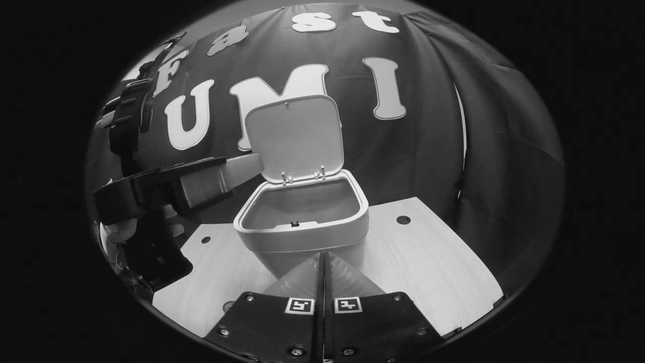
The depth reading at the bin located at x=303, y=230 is 19.9 cm.
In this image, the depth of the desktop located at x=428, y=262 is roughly 37.3 cm.
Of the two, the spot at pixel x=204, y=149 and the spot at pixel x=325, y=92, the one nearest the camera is the spot at pixel x=325, y=92.
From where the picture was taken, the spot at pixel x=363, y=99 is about 45.0 cm away.
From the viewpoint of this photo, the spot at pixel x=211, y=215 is 72.0 cm away.
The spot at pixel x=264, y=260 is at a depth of 23.3 cm.
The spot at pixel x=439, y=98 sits 43.4 cm from the camera.
